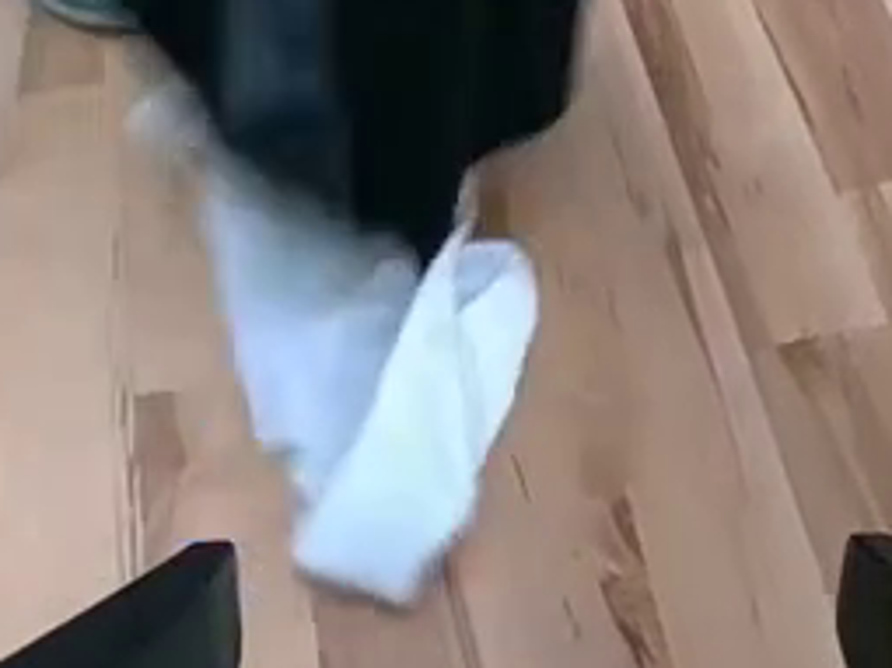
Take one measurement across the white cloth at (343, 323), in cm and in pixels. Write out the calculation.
Physical size ≈ 9.1 cm
Edges: (237, 363), (525, 256)
Apparent size = √((525 - 237)² + (363 - 256)²) = 307 px
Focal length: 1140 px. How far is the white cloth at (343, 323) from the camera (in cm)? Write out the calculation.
Distance from the camera = focal length × physical size / apparent size = 1140 × 9.1 / 307 = 33.8 cm
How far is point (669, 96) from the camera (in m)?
0.381
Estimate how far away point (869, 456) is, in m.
0.315
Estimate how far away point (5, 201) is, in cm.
37.3
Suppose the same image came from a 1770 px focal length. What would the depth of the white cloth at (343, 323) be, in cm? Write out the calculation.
Distance from the camera = focal length × physical size / apparent size = 1770 × 9.1 / 307 = 52.5 cm
